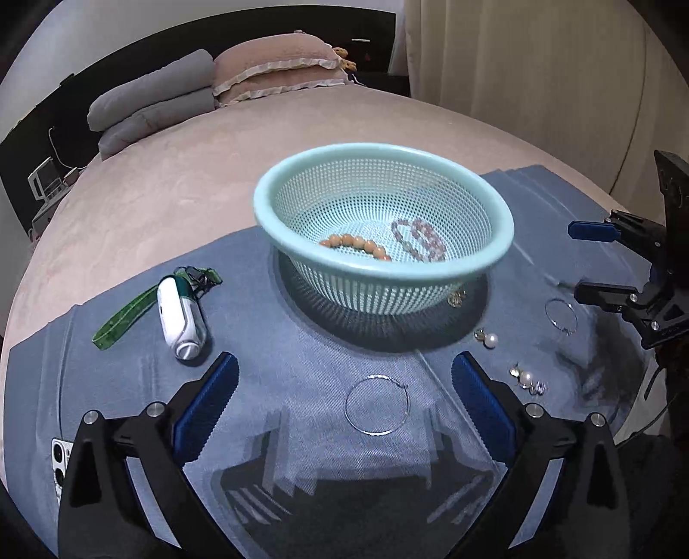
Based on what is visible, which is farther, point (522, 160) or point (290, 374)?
point (522, 160)

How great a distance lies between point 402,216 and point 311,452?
246 mm

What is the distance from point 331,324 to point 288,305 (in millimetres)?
39

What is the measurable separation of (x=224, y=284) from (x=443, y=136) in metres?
0.539

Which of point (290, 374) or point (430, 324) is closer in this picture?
point (290, 374)

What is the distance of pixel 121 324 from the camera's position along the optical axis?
18.4 cm

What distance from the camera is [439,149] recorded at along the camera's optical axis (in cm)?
43.9

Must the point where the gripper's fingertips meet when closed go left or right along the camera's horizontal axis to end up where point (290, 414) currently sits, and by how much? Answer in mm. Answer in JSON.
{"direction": "left", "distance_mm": 34}

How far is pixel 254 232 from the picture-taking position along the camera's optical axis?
26.7cm

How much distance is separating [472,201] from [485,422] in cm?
20.7

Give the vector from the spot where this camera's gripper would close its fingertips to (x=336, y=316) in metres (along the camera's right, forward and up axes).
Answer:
(-0.005, 0.073, 0.006)

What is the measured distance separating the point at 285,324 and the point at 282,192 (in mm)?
109

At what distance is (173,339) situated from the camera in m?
0.161

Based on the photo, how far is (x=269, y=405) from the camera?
159mm

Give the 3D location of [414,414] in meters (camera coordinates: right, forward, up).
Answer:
(0.046, 0.153, -0.089)

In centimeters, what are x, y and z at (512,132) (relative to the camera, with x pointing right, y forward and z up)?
(84.3, 96.8, 73.4)

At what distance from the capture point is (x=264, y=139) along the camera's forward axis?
0.487 meters

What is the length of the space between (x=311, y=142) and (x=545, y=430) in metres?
0.519

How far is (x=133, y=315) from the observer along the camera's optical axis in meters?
0.195

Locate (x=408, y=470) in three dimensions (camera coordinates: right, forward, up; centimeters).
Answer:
(4.0, 12.8, -11.7)

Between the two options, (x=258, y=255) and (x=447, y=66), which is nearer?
(x=258, y=255)

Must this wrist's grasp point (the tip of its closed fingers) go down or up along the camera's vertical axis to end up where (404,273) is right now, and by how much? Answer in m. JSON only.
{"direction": "up", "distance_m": 0.038}

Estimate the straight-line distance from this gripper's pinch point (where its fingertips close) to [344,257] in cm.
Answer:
4.6

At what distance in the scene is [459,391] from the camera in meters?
0.102

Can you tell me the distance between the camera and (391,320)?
202 millimetres

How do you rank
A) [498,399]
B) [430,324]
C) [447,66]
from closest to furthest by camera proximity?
1. [498,399]
2. [430,324]
3. [447,66]

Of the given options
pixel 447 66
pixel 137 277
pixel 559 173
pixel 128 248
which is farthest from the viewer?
pixel 447 66
